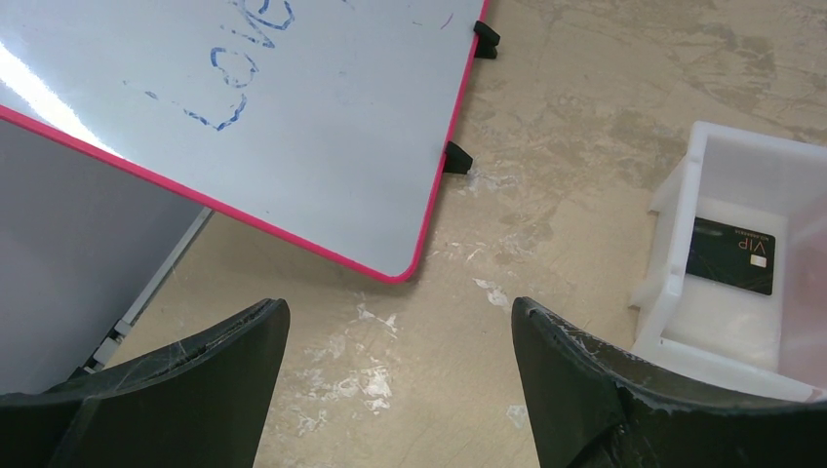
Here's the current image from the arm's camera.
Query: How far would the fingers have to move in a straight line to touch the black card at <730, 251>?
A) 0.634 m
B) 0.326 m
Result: B)
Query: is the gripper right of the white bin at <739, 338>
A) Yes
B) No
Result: B)
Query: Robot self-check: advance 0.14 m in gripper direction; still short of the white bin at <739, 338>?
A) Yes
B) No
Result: B)
